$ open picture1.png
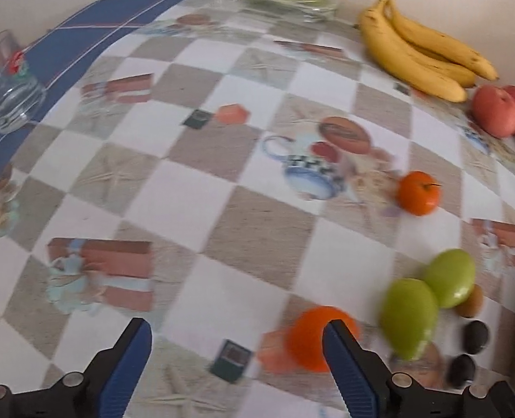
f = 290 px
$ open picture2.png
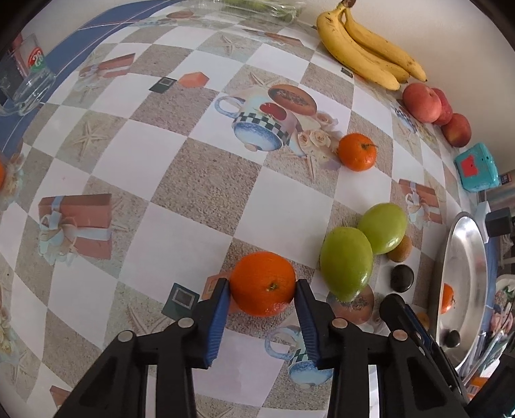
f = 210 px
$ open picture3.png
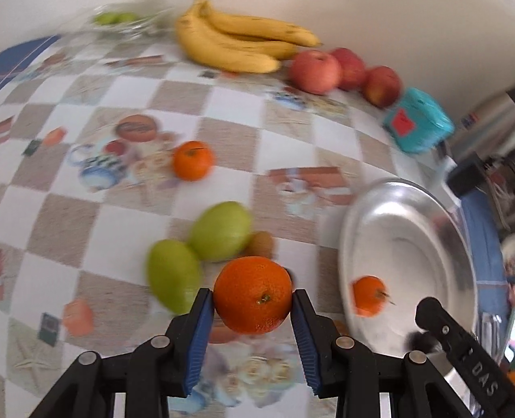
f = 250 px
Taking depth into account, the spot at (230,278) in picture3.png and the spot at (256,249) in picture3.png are 78 millimetres apart.
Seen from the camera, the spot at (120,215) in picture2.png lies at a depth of 126 millimetres.
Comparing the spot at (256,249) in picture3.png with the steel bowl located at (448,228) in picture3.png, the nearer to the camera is the spot at (256,249) in picture3.png.
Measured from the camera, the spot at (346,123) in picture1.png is 254 millimetres away.
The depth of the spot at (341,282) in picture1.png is 184 millimetres.
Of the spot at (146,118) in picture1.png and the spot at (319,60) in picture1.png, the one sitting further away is the spot at (319,60) in picture1.png.
